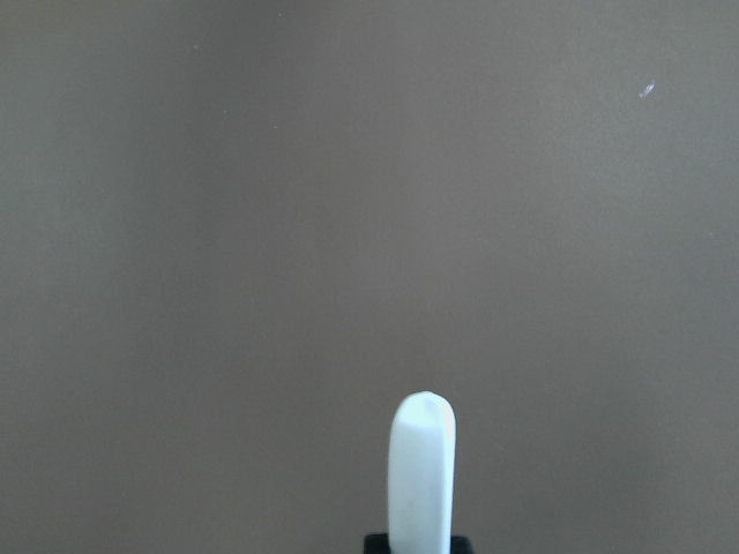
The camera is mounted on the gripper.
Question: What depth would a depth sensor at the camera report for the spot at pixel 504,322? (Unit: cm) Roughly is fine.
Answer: ~25 cm

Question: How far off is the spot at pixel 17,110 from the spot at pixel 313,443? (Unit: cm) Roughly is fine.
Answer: ~32 cm

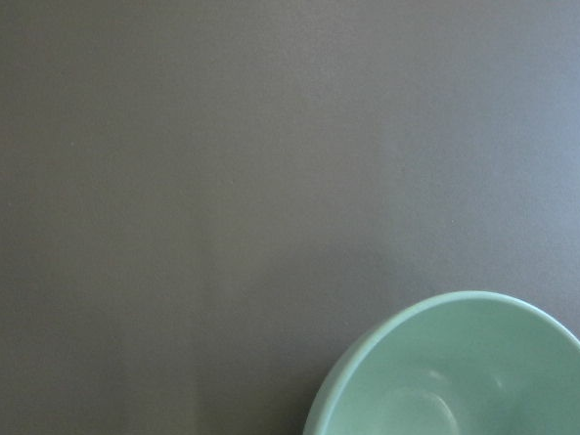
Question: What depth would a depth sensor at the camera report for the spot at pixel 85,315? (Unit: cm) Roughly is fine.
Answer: ~18 cm

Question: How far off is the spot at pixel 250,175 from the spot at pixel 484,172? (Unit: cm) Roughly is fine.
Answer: ~13 cm

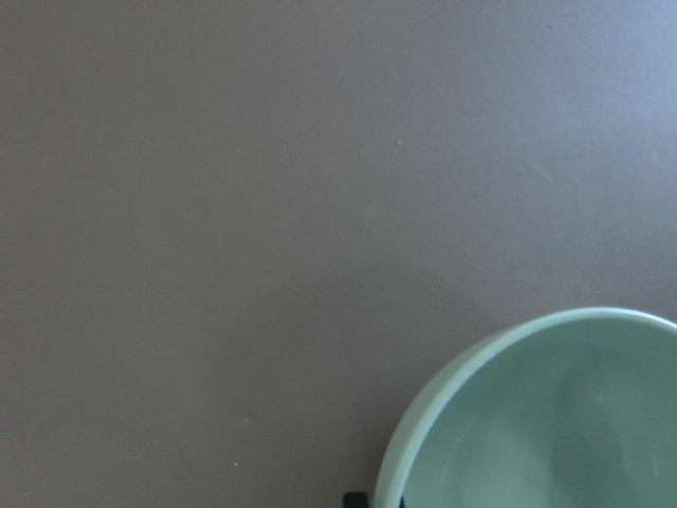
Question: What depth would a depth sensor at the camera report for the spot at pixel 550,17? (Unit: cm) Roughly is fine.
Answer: ~22 cm

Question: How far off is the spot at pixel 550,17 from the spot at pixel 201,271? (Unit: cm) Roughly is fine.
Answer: ~19 cm

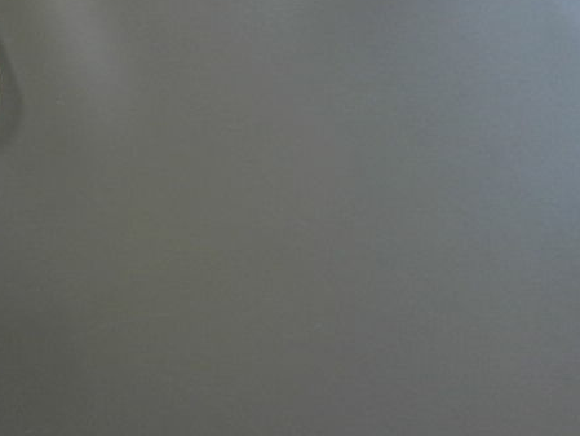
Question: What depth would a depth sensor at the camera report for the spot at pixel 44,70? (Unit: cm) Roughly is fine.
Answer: ~34 cm

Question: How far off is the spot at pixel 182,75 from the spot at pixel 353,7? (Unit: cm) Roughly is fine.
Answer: ~12 cm

